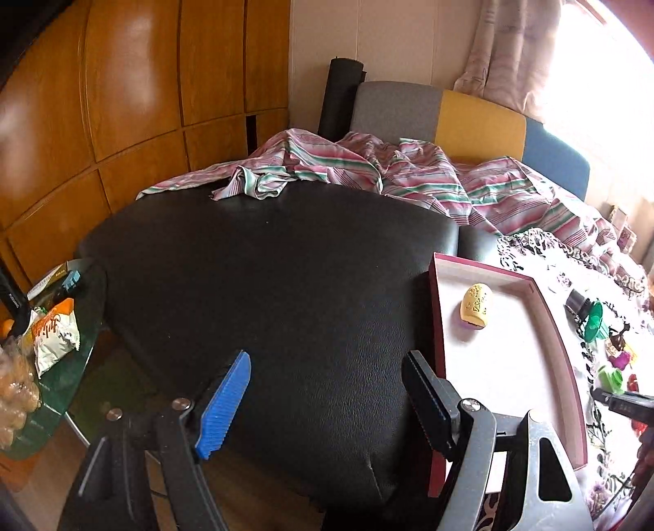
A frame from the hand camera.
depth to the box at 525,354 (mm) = 228
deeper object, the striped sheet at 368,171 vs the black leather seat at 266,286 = striped sheet
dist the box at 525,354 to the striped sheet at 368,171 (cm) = 55
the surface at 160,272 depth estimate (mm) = 334
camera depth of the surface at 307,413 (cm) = 20
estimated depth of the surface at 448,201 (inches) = 24
